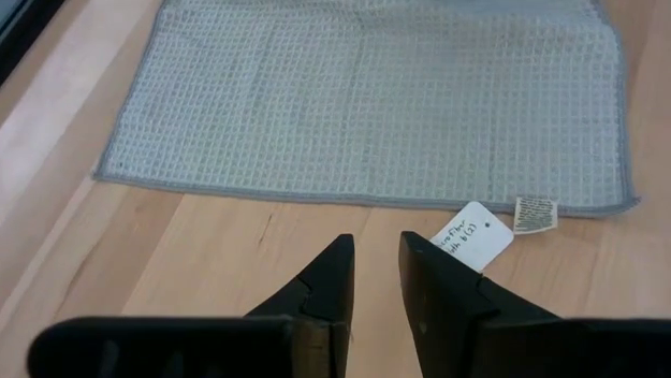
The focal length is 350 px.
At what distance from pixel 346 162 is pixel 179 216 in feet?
0.430

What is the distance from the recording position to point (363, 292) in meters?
0.225

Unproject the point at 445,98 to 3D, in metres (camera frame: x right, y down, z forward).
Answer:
(0.083, -0.068, 0.261)

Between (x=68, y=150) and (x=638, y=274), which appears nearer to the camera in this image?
(x=638, y=274)

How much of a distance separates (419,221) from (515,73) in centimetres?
13.7

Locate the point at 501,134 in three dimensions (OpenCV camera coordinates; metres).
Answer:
(0.119, -0.039, 0.246)

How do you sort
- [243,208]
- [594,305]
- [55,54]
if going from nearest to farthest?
[594,305]
[243,208]
[55,54]

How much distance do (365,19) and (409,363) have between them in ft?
0.870

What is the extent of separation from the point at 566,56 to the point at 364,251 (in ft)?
0.692

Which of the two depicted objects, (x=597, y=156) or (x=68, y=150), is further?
(x=68, y=150)

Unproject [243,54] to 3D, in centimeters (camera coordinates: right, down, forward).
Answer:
(-8.0, -11.7, 30.3)

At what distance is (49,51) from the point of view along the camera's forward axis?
1.105 feet

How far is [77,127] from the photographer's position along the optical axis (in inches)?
11.92

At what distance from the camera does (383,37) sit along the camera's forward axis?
28.7 cm

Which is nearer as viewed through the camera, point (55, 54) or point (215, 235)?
point (215, 235)

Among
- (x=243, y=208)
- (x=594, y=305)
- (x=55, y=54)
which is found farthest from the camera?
(x=55, y=54)

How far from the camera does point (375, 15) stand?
29.5 centimetres

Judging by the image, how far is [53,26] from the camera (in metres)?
0.347

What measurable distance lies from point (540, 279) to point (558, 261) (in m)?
0.017

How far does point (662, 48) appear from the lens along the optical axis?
0.248 metres

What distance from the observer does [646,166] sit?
8.82 inches

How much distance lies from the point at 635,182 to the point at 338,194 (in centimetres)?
19.5

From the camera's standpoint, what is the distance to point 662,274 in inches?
7.98
